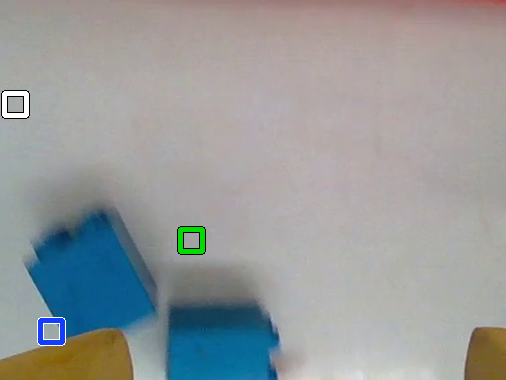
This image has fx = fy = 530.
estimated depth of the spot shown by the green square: 8.9 inches
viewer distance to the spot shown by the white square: 8.2 inches
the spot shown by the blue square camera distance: 8.7 inches
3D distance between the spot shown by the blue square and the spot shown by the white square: 3.6 inches
